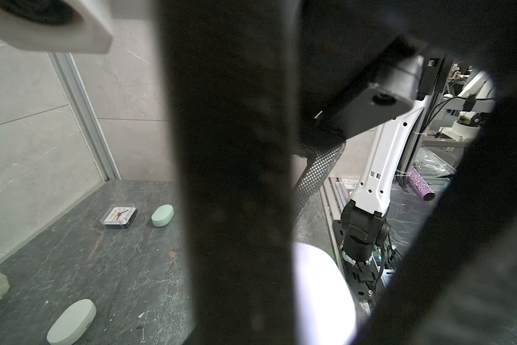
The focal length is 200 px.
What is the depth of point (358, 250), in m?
0.428
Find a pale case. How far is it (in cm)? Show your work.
Pixel: (71, 323)
Edges: (61, 314), (83, 333)
Size in the image = sqrt((83 - 61)**2 + (333 - 314)**2) = 29 px
True size ~ 4.6 cm
Depth = focal length * true size / size in the image = 200 * 4.6 / 29 = 31.7 cm
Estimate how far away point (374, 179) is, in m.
0.358
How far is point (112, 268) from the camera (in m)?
0.422
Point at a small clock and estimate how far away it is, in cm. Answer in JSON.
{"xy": [119, 216], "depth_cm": 51.3}
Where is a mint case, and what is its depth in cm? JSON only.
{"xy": [162, 215], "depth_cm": 52.3}
